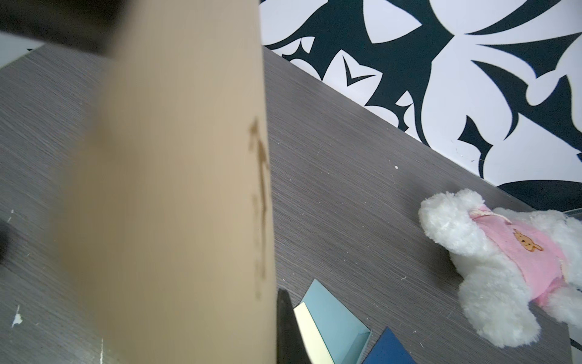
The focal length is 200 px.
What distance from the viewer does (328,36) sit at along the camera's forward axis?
451 mm

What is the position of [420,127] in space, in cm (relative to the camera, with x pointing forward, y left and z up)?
(49.3, -34.1, 12.8)

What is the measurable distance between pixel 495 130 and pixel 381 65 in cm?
27.0

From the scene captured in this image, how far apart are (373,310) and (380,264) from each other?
0.068 metres

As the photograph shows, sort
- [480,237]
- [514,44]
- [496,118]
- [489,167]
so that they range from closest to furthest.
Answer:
[480,237] < [514,44] < [496,118] < [489,167]

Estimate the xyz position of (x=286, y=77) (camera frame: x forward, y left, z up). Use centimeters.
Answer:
(48.5, -1.6, 23.7)

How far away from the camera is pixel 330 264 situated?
331 mm

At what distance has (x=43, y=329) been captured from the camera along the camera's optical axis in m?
0.239

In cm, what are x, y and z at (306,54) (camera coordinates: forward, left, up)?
(49.8, -6.4, 29.5)

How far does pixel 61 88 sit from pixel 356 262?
1.905ft

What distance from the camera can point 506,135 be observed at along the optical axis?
42.5 centimetres

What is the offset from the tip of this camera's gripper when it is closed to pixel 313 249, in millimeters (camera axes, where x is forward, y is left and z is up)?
(240, -54, -50)

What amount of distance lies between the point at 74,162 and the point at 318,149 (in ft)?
1.349

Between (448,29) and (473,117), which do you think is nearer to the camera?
(448,29)

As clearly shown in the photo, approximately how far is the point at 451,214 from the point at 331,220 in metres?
0.176

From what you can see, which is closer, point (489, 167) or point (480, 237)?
point (480, 237)

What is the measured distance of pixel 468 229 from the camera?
0.299 meters

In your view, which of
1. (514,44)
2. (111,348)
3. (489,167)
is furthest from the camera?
(489,167)

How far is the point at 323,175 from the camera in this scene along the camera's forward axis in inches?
15.60

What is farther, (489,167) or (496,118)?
(489,167)

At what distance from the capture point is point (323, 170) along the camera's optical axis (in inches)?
15.77

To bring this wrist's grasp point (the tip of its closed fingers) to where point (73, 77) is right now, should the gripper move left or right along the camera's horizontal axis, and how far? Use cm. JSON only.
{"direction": "left", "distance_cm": 37.3}

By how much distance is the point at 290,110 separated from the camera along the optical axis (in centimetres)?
44.5

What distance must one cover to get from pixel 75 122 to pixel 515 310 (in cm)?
67.4

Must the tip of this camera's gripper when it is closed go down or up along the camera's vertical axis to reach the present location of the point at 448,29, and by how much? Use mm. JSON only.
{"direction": "up", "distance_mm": 304}

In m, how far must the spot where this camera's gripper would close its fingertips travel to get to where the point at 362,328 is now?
0.283

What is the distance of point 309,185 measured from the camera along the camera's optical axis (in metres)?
0.381
